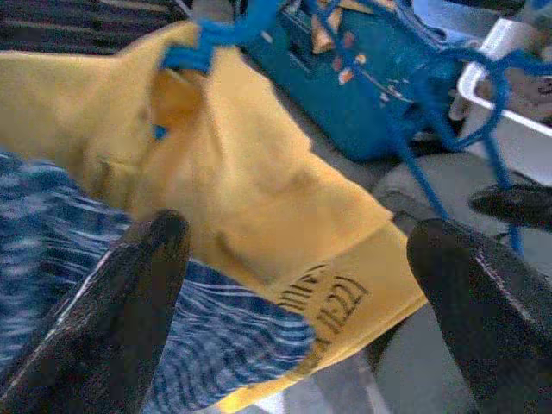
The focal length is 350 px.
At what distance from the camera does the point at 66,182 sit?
137mm

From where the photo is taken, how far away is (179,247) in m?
0.092

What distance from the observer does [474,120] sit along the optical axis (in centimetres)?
71.1

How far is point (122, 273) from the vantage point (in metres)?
0.066

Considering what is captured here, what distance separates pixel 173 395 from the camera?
296 mm

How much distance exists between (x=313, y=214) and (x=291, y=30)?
2.368 feet

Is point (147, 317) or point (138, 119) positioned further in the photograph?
point (138, 119)

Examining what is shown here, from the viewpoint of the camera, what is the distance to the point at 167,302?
0.086 meters

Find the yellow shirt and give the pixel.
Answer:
(242, 173)

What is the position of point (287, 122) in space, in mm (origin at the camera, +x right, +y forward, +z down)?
(5, 183, -44)

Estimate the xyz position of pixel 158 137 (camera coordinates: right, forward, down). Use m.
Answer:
(-0.066, 0.194, -0.038)

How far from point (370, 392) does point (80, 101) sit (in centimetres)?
90.2

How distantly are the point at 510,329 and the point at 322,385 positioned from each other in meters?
0.863

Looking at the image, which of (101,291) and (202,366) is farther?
(202,366)

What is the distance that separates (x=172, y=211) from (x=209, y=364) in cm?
20.4

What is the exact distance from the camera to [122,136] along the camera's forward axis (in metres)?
0.187

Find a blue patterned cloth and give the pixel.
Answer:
[52,260]

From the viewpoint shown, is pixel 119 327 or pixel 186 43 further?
pixel 186 43

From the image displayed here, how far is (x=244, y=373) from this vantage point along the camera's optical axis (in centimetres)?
24.7
